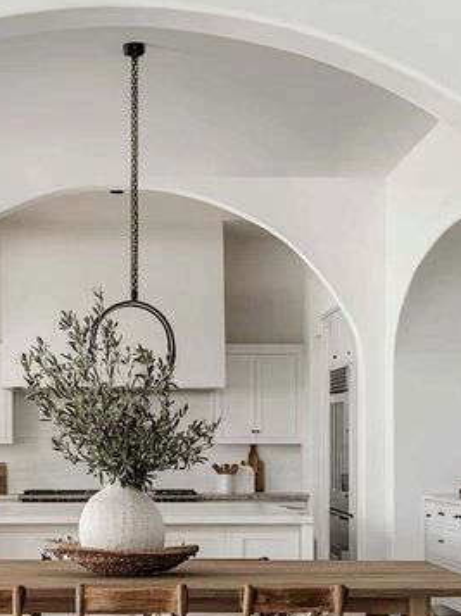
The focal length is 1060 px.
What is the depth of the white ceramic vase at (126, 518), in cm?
443.8
